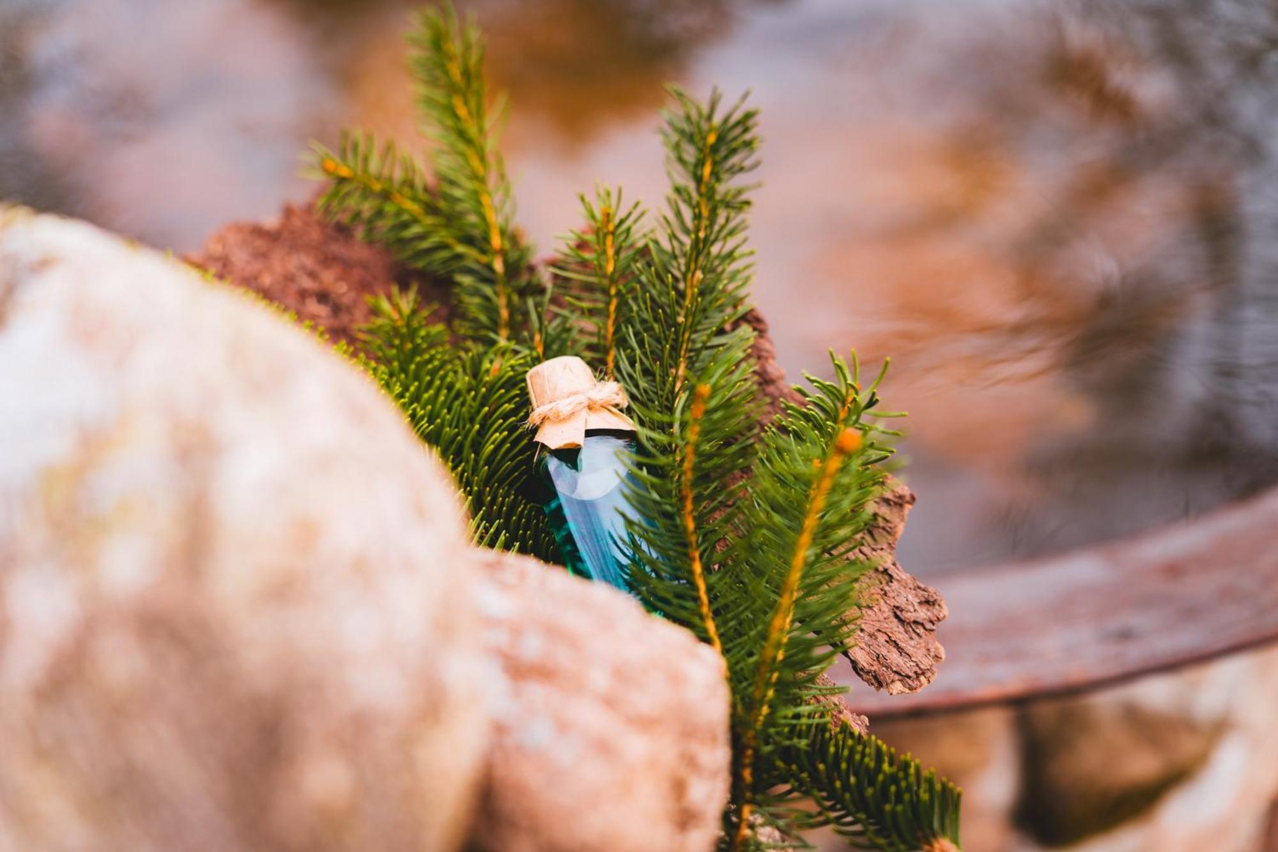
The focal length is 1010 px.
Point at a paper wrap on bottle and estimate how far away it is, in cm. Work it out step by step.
Location: (572, 403)
Edge pixels: (528, 389), (632, 422)
Size in pixels = √((632 - 528)² + (422 - 389)²) = 109 px
Real size ≈ 3.1 cm
Distance from the camera = focal length · real size / size in pixels = 1010 · 3.1 / 109 = 28.7 cm
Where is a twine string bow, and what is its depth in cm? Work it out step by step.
Location: (580, 403)
Edge pixels: (528, 417), (625, 392)
Size in pixels = √((625 - 528)² + (417 - 392)²) = 100 px
Real size ≈ 2.8 cm
Distance from the camera = focal length · real size / size in pixels = 1010 · 2.8 / 100 = 28.3 cm
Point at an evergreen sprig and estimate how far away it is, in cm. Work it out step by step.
Location: (464, 417)
Edge pixels: (392, 294), (551, 560)
Size in pixels = √((551 - 392)² + (560 - 294)²) = 310 px
Real size ≈ 9.1 cm
Distance from the camera = focal length · real size / size in pixels = 1010 · 9.1 / 310 = 29.6 cm
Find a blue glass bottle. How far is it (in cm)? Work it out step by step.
Location: (581, 463)
Edge pixels: (569, 356), (602, 581)
Size in pixels = √((602 - 569)² + (581 - 356)²) = 227 px
Real size ≈ 6.3 cm
Distance from the camera = focal length · real size / size in pixels = 1010 · 6.3 / 227 = 28.0 cm
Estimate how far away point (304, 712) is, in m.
0.161
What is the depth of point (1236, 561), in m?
0.399
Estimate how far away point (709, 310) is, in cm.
30.9
